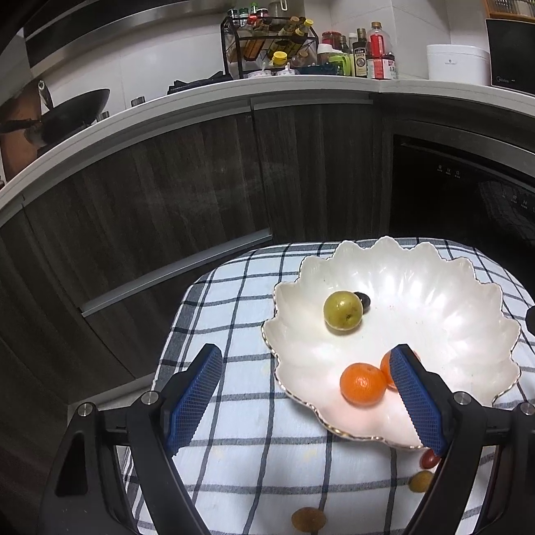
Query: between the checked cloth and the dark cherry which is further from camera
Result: the checked cloth
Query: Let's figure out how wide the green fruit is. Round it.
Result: approximately 5 centimeters
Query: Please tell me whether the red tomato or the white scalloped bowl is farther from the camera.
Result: the white scalloped bowl
